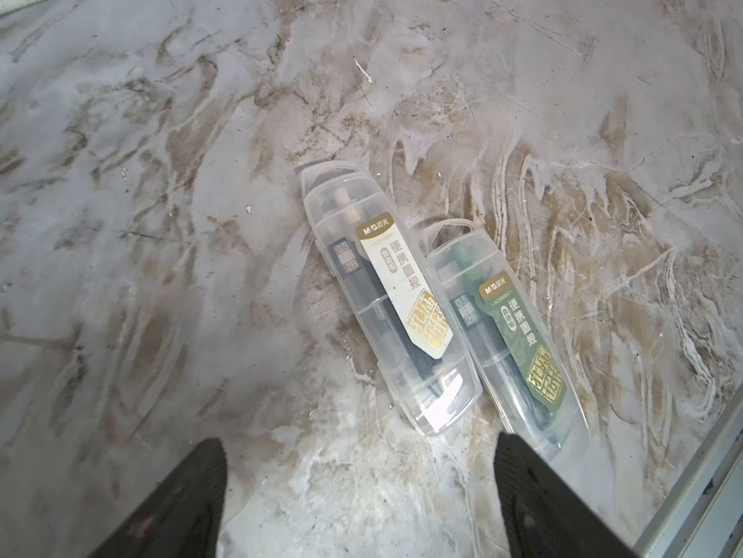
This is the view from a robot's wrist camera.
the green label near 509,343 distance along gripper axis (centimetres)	9.0
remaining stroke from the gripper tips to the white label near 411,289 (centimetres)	9.4
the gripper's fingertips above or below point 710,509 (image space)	above
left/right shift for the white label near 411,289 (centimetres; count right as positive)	2.4
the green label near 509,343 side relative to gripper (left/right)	right
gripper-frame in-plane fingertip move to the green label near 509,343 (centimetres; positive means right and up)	[7.7, -4.3]
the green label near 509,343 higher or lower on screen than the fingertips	higher
